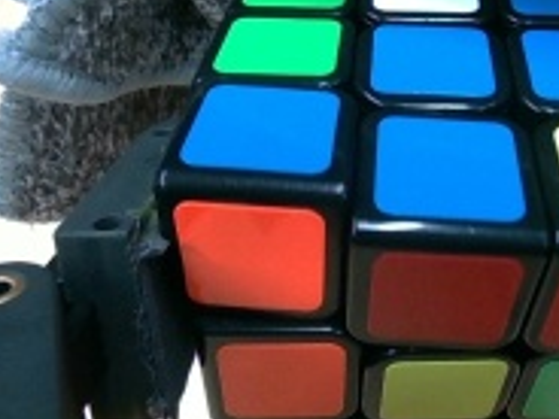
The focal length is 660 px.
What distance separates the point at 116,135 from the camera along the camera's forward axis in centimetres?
14.0

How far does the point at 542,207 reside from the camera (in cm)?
7.0

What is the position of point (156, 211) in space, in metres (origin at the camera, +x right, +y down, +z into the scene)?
(-0.014, 0.000, 0.082)

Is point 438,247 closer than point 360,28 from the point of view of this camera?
Yes

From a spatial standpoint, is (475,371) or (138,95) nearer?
(475,371)

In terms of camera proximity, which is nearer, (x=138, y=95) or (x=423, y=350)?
(x=423, y=350)

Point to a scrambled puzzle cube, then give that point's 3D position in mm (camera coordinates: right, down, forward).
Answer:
(429, 207), at (17, 0, 71)

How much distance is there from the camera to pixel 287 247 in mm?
75

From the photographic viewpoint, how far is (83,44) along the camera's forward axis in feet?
0.40

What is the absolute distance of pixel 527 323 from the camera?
76 mm

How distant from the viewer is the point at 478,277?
7.2 centimetres

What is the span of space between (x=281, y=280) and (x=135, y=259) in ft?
0.05

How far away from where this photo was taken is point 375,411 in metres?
0.09

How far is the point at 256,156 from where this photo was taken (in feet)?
0.24

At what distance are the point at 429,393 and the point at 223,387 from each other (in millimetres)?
27

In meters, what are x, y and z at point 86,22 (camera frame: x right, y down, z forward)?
(-0.033, -0.033, 0.120)

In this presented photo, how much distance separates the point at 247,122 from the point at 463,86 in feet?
0.09
